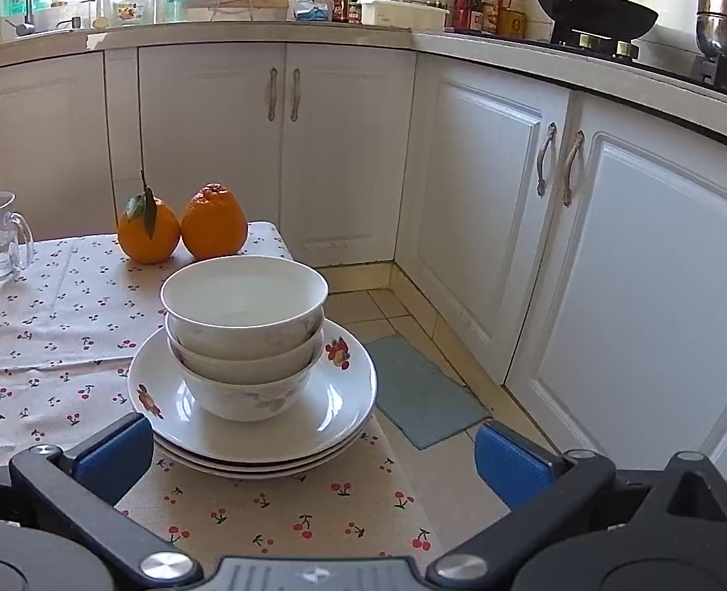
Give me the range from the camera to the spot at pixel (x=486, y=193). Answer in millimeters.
around 1104 mm
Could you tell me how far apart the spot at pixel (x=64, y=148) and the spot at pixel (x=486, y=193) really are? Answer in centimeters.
around 104.6 cm
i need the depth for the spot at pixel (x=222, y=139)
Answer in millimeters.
around 1231 mm
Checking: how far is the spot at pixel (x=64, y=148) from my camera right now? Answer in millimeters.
around 1077 mm
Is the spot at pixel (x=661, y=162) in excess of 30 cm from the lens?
yes
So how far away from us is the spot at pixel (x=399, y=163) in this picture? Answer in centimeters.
around 144.9 cm
